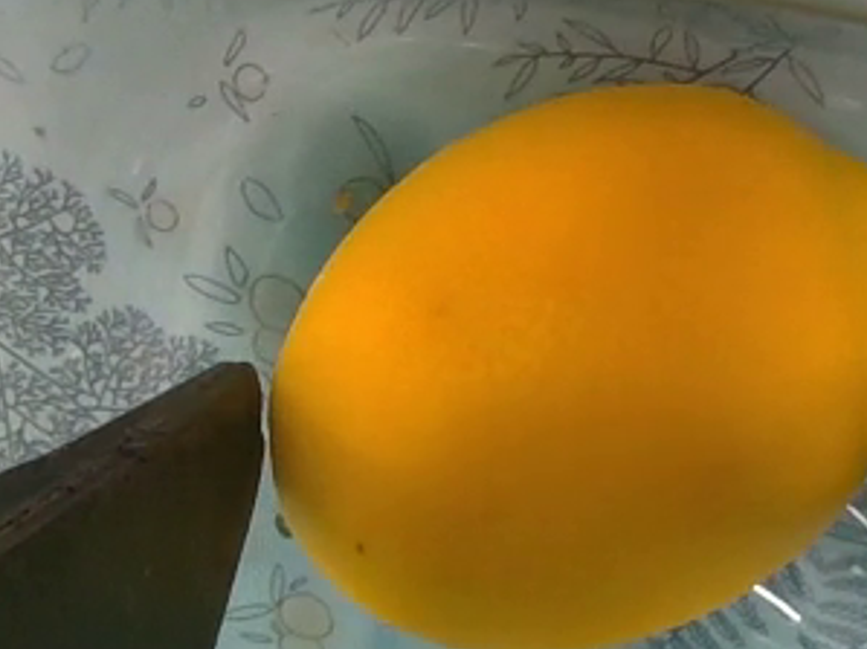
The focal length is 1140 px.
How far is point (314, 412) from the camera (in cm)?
12.8
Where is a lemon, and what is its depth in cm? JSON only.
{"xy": [595, 369], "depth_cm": 11.9}
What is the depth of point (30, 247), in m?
0.193
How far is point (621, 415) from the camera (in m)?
0.120
